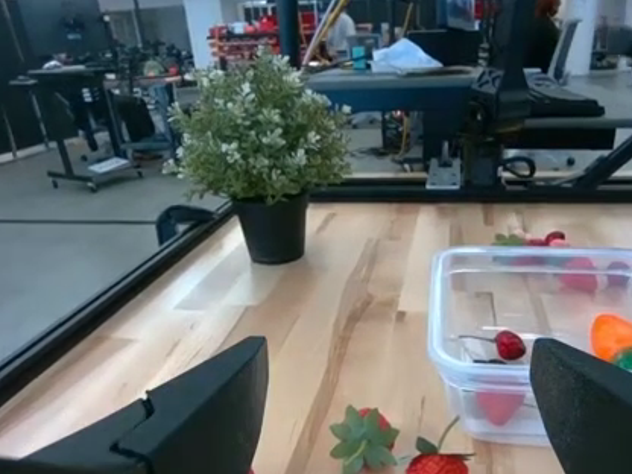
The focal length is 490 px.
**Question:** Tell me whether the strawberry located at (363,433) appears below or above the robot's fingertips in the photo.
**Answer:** Below

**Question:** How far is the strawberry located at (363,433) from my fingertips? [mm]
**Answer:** 191 mm

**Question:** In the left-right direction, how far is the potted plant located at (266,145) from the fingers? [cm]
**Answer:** 9.7 cm to the left

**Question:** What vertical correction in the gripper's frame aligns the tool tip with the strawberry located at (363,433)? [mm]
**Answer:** 130 mm down

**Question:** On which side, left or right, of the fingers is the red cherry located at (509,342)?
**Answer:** Right

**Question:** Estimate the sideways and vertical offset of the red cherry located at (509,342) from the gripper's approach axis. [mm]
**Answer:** 101 mm to the right, 115 mm down

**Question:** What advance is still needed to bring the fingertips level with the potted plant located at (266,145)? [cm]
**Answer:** 38.1 cm

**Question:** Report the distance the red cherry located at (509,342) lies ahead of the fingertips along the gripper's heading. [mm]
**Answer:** 224 mm

